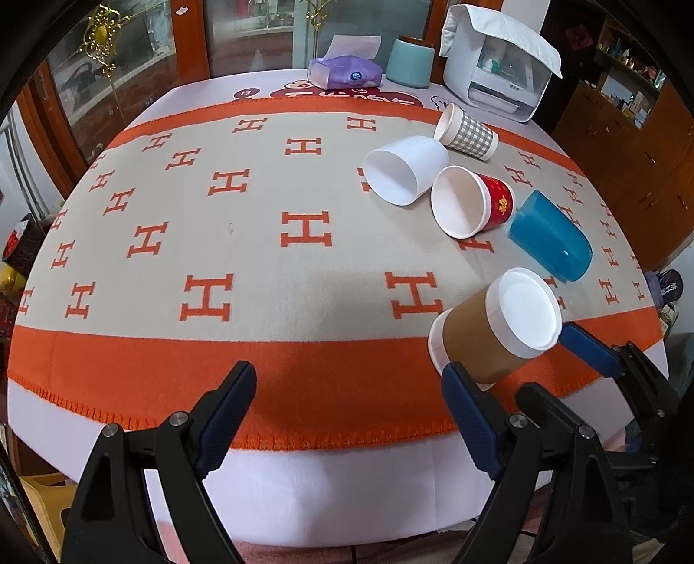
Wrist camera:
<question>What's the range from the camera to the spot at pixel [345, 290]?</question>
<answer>The camera is 21cm from the spot at pixel [345, 290].</answer>
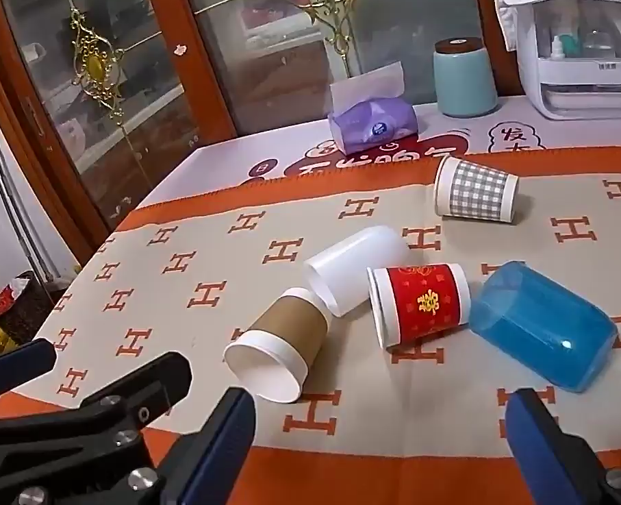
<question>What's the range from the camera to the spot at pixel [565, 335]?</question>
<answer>The camera is 24cm from the spot at pixel [565, 335].</answer>
